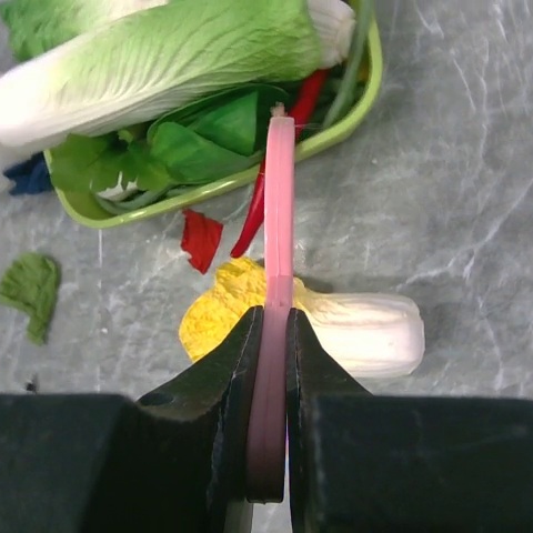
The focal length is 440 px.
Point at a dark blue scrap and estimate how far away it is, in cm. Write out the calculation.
Position in the image: (31, 174)
Edges: (23, 163), (32, 194)
Apparent size = √((32 - 23)² + (194 - 163)²) = 32 px
Actual size ≈ 4.1 cm
Distance from the camera = focal length · actual size / apparent size = 440 · 4.1 / 32 = 56.4 cm
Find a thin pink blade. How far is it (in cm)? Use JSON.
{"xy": [275, 311], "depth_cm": 13.4}
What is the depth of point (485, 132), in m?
0.41
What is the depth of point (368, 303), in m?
0.37
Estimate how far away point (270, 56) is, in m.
0.32
